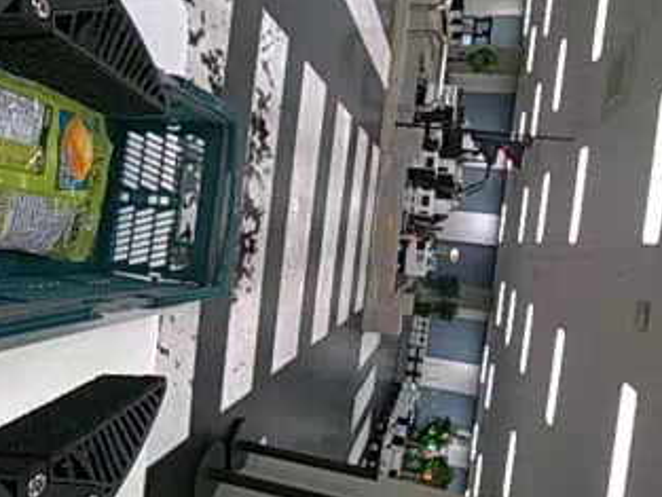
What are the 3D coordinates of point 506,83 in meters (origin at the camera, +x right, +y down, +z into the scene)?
(5.231, -4.926, 13.488)

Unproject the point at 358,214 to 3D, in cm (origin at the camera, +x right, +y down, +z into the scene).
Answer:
(33.2, -40.9, 552.3)

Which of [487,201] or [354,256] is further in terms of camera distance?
[487,201]

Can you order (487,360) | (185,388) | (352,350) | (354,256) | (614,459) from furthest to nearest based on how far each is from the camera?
(487,360)
(352,350)
(354,256)
(614,459)
(185,388)

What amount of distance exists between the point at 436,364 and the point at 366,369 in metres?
7.21

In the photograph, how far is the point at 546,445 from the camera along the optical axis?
587.9 centimetres

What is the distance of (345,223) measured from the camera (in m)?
4.94

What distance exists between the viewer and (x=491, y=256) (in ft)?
45.03

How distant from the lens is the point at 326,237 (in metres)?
4.26

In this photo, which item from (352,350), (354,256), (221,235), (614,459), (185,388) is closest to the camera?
(221,235)

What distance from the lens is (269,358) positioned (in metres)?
3.23

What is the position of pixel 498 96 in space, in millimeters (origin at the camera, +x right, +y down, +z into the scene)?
(5001, -4568, 13566)

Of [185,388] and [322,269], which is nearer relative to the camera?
[185,388]

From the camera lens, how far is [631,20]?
4.76 metres

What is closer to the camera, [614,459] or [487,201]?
[614,459]

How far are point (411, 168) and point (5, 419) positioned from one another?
891.0cm

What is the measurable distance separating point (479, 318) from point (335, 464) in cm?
1197.6

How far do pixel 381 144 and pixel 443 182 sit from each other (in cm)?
363.3

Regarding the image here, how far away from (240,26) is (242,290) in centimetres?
141.1

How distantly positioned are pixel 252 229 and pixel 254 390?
109.1 cm

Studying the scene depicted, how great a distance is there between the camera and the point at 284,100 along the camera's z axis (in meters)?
2.92

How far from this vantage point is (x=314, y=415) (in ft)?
14.99

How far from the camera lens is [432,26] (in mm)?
6722
